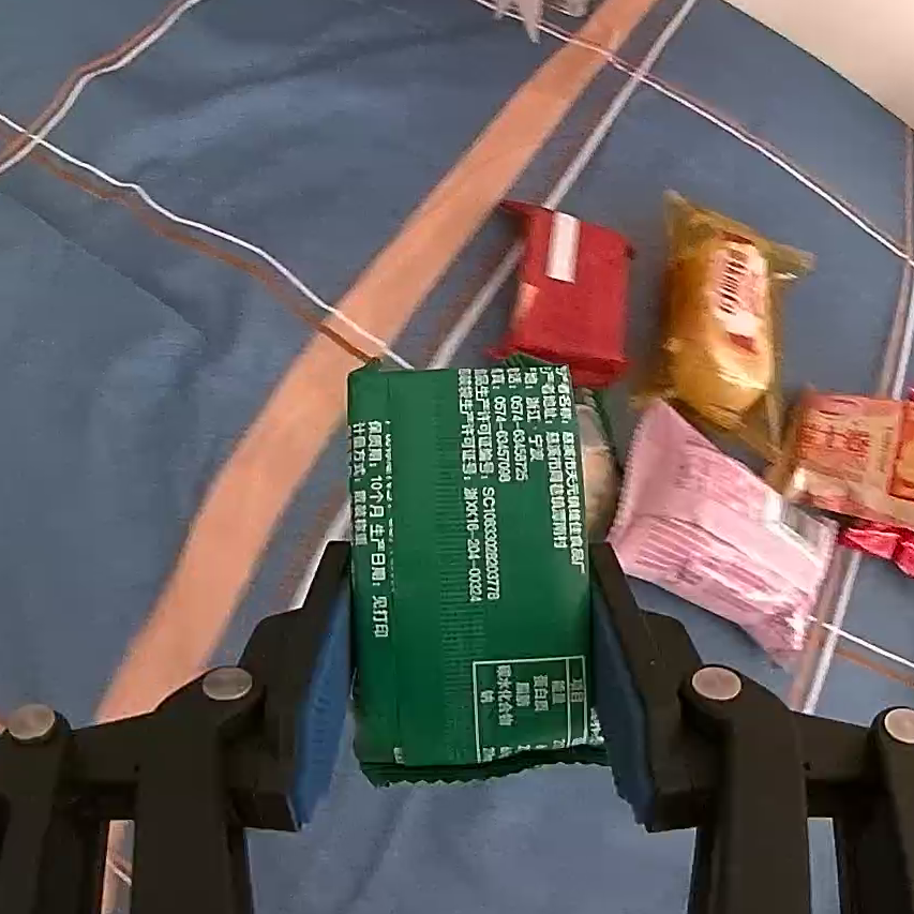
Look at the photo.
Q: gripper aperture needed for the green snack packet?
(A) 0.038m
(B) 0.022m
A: A
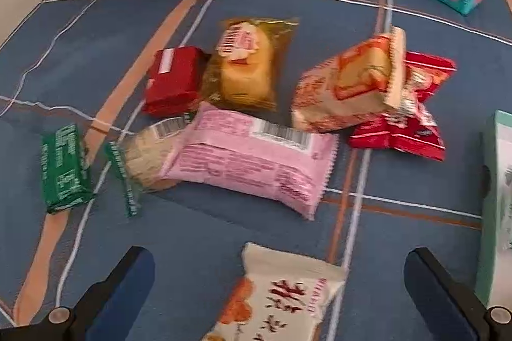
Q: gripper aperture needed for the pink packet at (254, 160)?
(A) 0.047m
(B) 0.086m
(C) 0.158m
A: A
